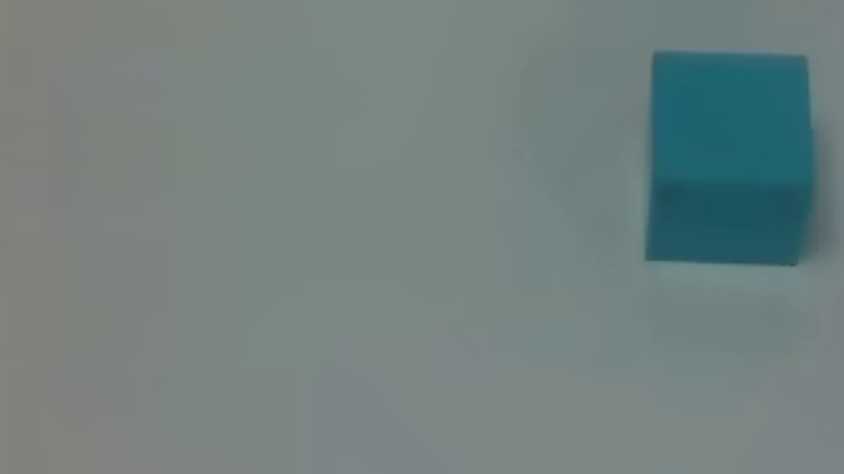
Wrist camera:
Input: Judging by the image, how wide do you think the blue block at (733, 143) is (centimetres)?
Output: 3.9 centimetres
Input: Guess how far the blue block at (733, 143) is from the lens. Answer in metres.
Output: 0.381 metres
